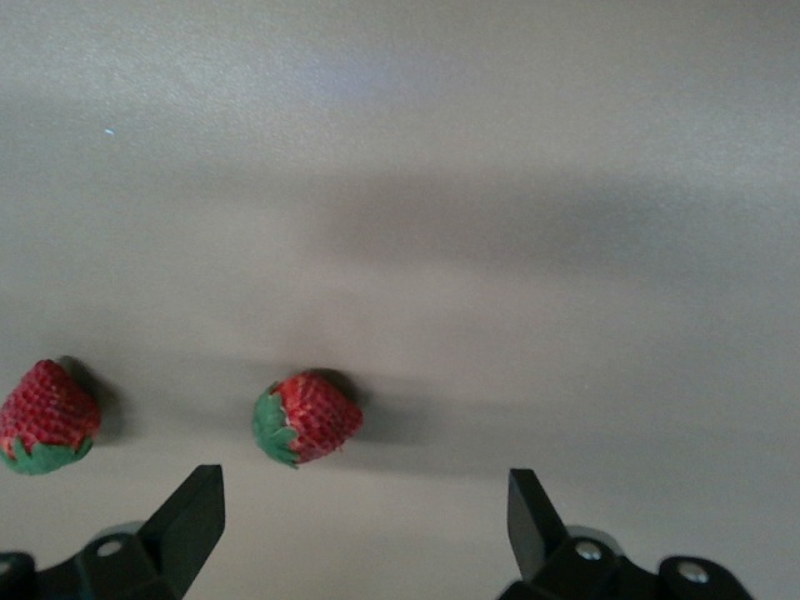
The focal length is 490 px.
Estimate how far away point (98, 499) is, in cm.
20.4
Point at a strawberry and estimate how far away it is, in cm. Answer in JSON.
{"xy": [48, 415], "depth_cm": 16.6}
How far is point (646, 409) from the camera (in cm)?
19.1
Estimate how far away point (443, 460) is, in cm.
19.8
